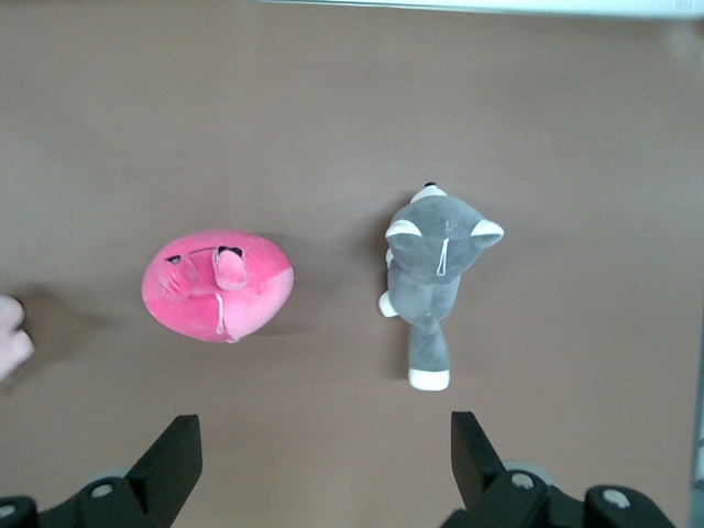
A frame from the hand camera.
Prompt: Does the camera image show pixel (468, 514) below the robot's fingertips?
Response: Yes.

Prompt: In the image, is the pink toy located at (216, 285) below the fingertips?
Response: No.

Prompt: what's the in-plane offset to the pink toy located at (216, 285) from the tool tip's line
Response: Left: 143 mm, up: 0 mm.

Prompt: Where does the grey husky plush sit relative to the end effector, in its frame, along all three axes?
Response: Right: 111 mm, up: 55 mm, forward: 338 mm.

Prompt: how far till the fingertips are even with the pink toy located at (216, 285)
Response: 322 mm.

